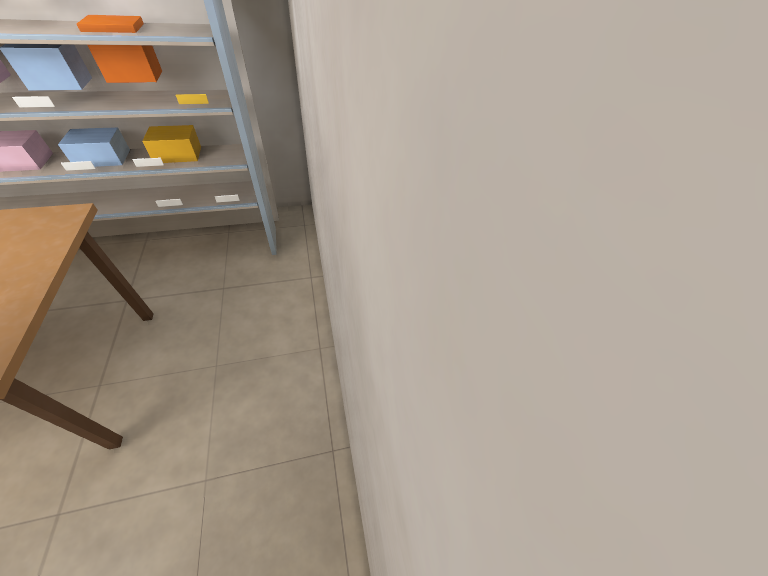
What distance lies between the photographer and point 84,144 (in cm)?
176.6

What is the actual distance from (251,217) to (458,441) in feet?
9.281

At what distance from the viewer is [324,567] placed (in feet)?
4.548

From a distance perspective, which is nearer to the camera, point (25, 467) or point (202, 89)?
point (25, 467)

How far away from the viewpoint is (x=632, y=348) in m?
0.064

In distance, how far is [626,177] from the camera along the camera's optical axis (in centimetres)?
6.1

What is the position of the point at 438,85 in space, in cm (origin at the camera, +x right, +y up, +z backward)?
(2.2, 8.1, -13.2)

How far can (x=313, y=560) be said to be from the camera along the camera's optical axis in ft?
4.588

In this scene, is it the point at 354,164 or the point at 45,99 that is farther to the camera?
the point at 45,99

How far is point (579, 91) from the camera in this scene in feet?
0.223

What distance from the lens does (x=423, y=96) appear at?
14.8 cm

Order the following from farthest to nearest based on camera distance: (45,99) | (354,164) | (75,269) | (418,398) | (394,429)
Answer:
(75,269)
(45,99)
(354,164)
(394,429)
(418,398)

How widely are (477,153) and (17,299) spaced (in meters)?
1.746

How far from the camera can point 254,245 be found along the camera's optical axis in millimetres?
2582

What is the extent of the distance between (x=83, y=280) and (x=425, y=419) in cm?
292.0

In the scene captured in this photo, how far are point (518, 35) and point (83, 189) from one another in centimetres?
302.5

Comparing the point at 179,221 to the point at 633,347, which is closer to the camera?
the point at 633,347

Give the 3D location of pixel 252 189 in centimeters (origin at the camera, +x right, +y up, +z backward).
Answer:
(-91.1, 68.2, -227.4)

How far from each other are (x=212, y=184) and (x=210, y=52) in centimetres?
78.0

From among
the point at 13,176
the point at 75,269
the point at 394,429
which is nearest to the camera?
the point at 394,429

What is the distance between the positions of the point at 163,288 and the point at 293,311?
0.921 m

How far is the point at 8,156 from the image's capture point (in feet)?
5.669

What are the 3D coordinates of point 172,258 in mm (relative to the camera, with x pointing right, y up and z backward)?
(-1570, 219, -2436)
